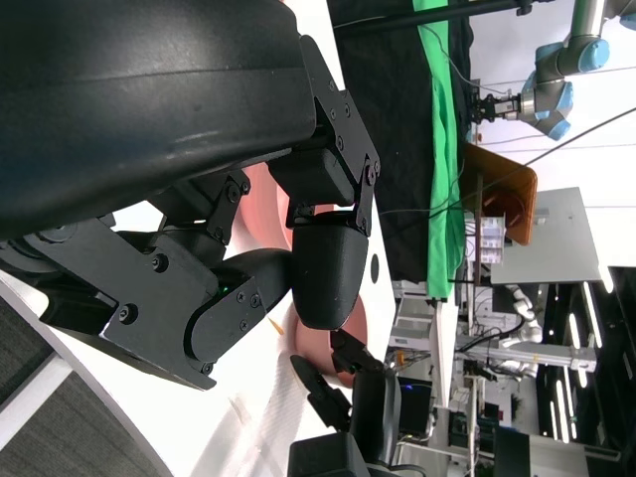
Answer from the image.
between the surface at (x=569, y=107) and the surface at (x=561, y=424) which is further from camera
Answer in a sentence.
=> Between the surface at (x=569, y=107) and the surface at (x=561, y=424), the greater distance from the camera belongs to the surface at (x=561, y=424).
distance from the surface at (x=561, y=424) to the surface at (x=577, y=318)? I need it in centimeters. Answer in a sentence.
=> In the real scene, the surface at (x=561, y=424) and the surface at (x=577, y=318) are separated by 121 centimeters, point to point.
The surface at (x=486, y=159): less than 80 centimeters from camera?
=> No
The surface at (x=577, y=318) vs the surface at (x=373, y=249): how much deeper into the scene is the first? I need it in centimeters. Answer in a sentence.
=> The extra depth of the surface at (x=577, y=318) over the surface at (x=373, y=249) is 381 centimeters.
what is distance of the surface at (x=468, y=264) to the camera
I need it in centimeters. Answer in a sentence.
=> The surface at (x=468, y=264) appears at a camera distance of 131 centimeters.
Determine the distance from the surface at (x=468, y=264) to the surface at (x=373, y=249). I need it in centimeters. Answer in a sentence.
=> In the real scene, the surface at (x=468, y=264) and the surface at (x=373, y=249) are separated by 69 centimeters, point to point.
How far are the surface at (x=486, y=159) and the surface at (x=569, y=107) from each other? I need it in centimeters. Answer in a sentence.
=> The 3D distance between the surface at (x=486, y=159) and the surface at (x=569, y=107) comes to 40 centimeters.
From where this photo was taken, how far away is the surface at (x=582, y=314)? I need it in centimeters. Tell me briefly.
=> The surface at (x=582, y=314) is at a depth of 455 centimeters.
